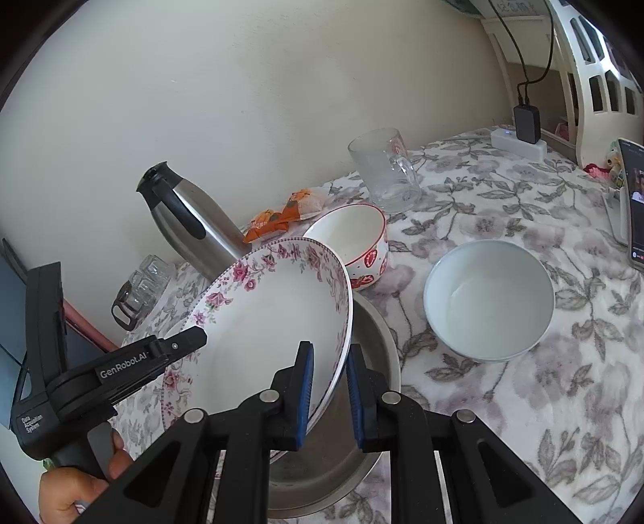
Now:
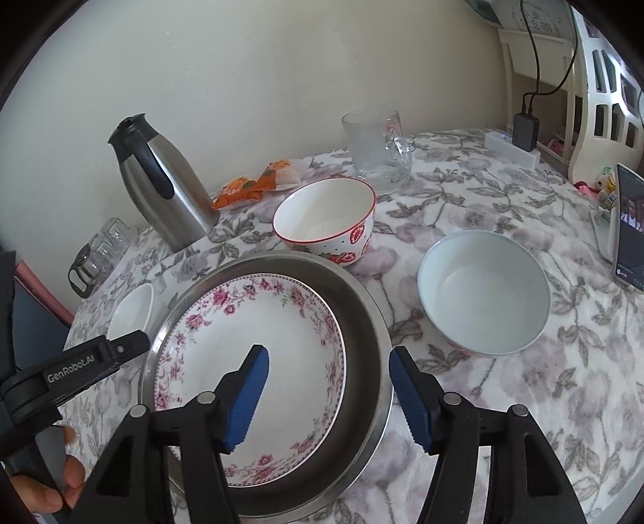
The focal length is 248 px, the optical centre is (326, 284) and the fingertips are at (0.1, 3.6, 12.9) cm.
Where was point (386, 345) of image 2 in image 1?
[394, 357]
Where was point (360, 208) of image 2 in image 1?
[371, 234]
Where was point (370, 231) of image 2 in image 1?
[385, 252]
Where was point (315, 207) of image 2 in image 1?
[332, 237]
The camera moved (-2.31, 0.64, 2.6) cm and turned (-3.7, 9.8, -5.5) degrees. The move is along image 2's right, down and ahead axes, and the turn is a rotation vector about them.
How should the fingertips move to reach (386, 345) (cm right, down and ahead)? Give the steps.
Match in image 1: (394, 357)
Lens distortion: small
Without the rotation = (394, 357) rotated by (3.7, -9.8, 5.5) degrees = (343, 342)
Shift in x = 343 - 386 = -43 px
Pixels from centre = 343 - 326 = 17 px
Depth = (focal length × move right - pixels from centre × move ahead) / shift = (248 × (-2.31) - 17 × 2.6) / (-43) = (-572.88 - 44.2) / (-43) = -617.08 / (-43) = 14.4 cm
Right of the camera ≈ 3.6 cm
Down from the camera ≈ 3.6 cm
Offset = (right, down, depth) - fingertips = (3.6, 3.6, 14.4) - (0.1, 3.6, 12.9) = (3.5, 0.0, 1.5) cm
Is that point where the fingertips would close? maybe
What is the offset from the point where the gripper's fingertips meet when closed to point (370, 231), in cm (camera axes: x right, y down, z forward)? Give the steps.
Match in image 1: (385, 252)
Lens distortion: small
Without the rotation = (385, 252) rotated by (3.7, -9.8, 5.5) degrees = (345, 240)
Shift in x = 345 - 370 = -25 px
Pixels from centre = 345 - 326 = 19 px
Depth = (focal length × move right - pixels from centre × move ahead) / shift = (248 × (-2.31) - 19 × 2.6) / (-25) = (-572.88 - 49.4) / (-25) = -622.28 / (-25) = 24.9 cm
Right of the camera ≈ 4.5 cm
Down from the camera ≈ -5.5 cm
Offset = (right, down, depth) - fingertips = (4.5, -5.5, 24.9) - (0.1, 3.6, 12.9) = (4.4, -9.1, 12.0) cm
Is that point where the fingertips would close? no
